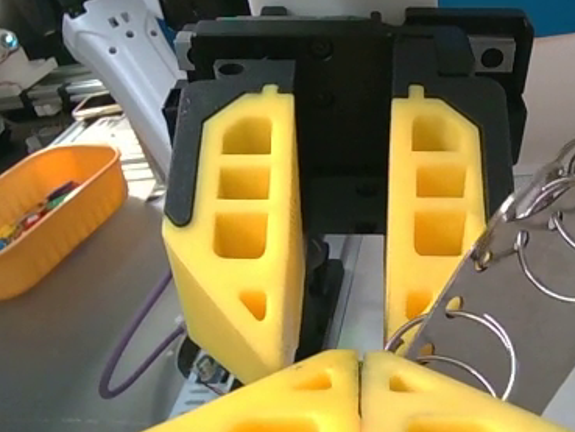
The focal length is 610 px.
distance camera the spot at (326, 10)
Depth: 6.6 inches.

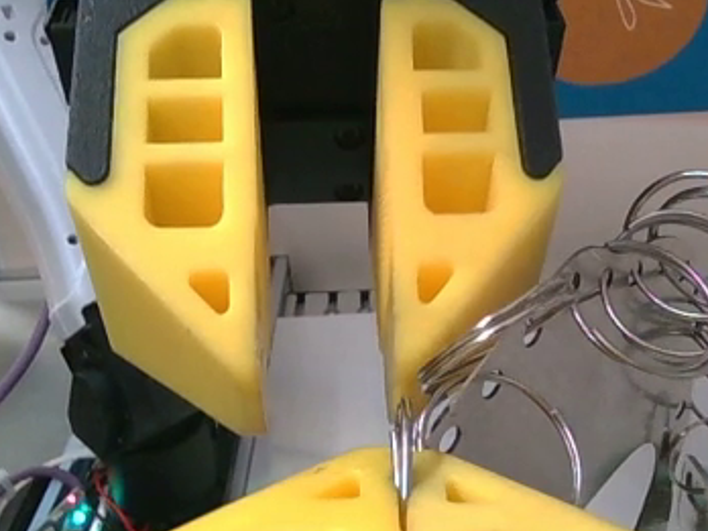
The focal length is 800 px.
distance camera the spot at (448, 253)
Depth: 4.2 inches.

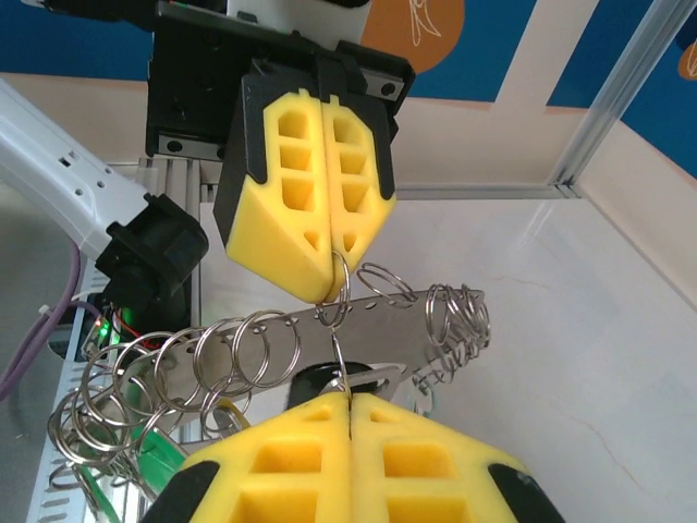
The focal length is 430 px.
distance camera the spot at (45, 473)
Depth: 13.7 inches.

